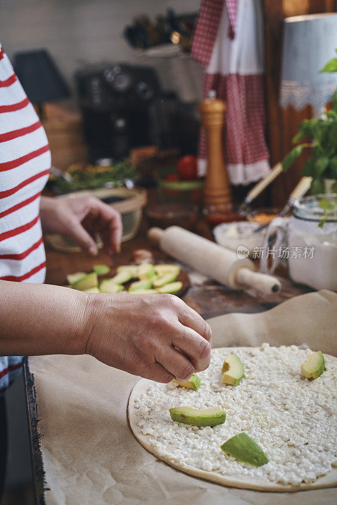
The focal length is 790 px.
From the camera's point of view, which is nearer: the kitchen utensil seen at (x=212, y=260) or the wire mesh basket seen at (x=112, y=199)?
kitchen utensil

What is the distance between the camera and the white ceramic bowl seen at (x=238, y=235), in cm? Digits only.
180

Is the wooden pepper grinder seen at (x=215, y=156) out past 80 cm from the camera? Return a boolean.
true

